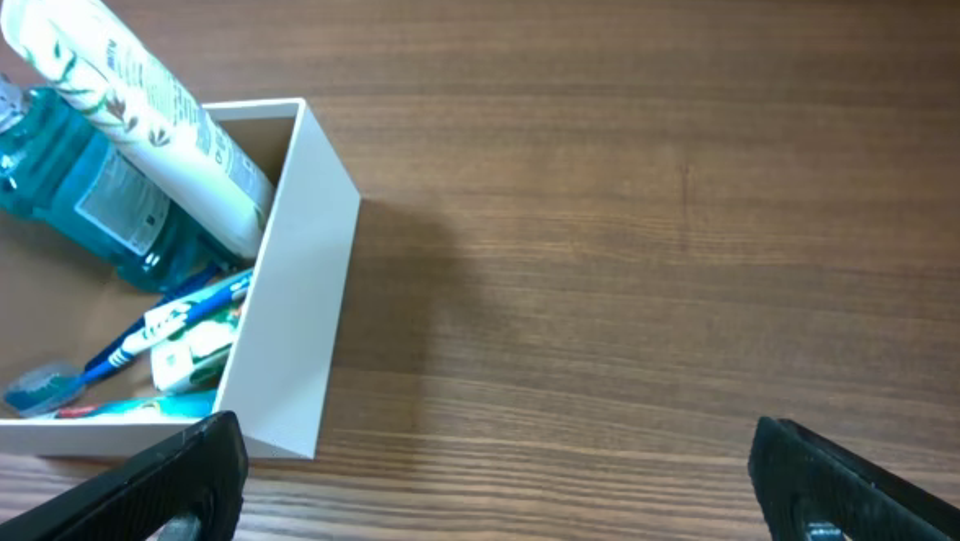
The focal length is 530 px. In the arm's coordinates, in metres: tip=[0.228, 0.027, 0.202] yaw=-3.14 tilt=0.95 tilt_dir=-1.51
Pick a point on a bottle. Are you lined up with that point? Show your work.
Bottle: at (67, 183)
Going straight down, the gripper lands at: (540, 510)
Gap right in the image ≈ -0.248 m
Gap up in the image ≈ 0.148 m
Image right, in the arm's axes = (cos(yaw), sin(yaw)) = (cos(-3.14), sin(-3.14)) = (-1.000, -0.002)
Image up, in the arm's axes = (-sin(yaw), cos(yaw)) = (0.002, -1.000)
Move = gap right · image right + gap up · image up = -0.248 · (-1.000, -0.002) + 0.148 · (0.002, -1.000) = (0.248, -0.148) m
Goal = tip + move = (0.228, 0.027) + (0.248, -0.148) = (0.476, -0.121) m
Length of the move = √(0.248² + (-0.148)²) = 0.289 m
Lined up (within 0.02 m)? 0.289 ≥ 0.02, so no
